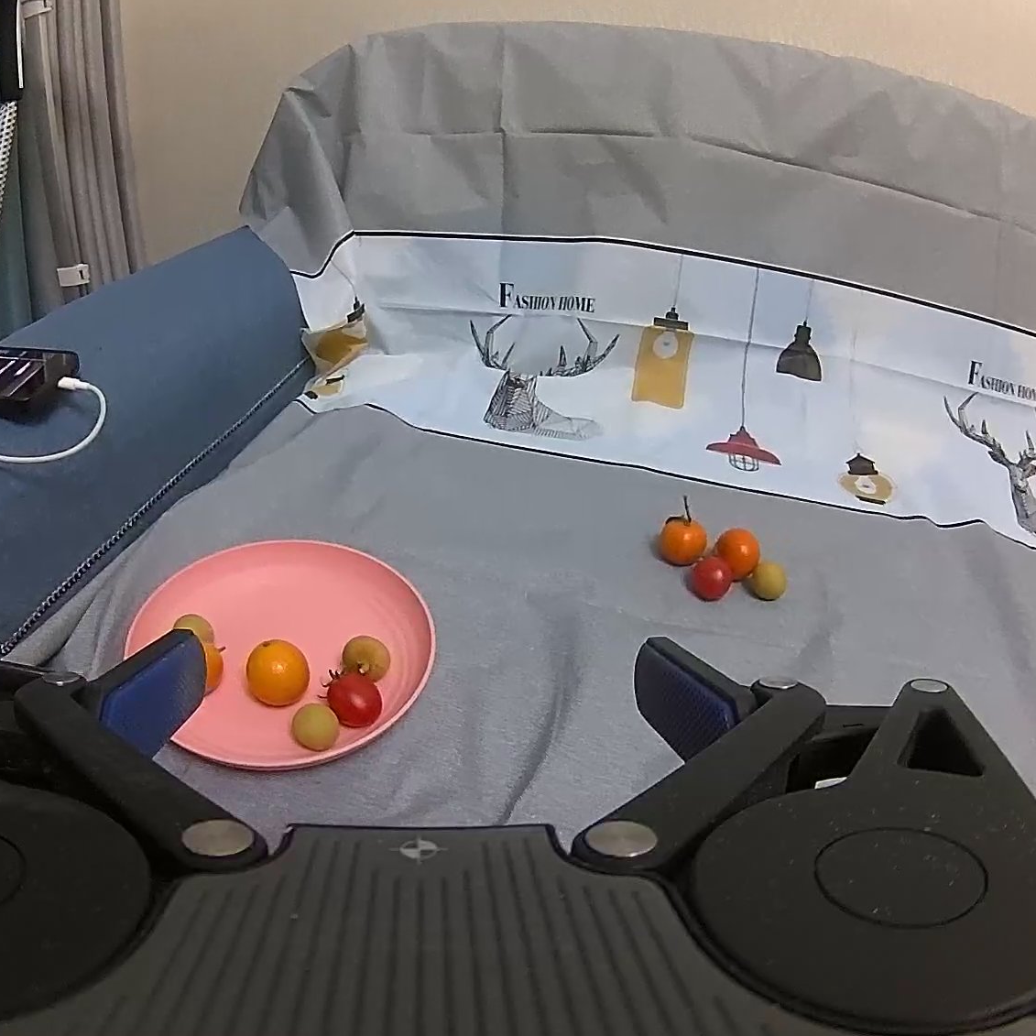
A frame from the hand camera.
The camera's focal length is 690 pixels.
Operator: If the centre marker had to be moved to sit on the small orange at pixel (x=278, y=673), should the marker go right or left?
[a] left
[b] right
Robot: [a] left
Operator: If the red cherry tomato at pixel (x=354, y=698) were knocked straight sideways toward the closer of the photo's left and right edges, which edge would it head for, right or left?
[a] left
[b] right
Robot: [a] left
